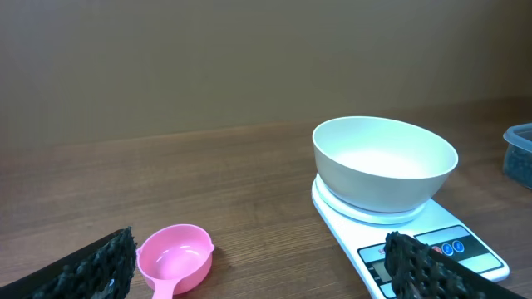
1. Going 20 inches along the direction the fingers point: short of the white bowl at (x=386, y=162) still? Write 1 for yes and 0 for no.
0
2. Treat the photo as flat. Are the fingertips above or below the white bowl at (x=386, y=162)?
below
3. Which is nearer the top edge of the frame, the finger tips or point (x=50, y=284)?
the finger tips
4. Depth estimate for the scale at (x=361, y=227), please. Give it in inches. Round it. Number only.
12
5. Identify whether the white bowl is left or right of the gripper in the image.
right
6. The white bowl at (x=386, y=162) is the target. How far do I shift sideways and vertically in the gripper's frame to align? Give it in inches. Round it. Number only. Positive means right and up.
7, -5
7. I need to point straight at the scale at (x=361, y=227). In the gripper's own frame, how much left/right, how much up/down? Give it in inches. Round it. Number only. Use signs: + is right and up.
4, -6
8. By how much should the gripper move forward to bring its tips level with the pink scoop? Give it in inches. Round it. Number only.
6
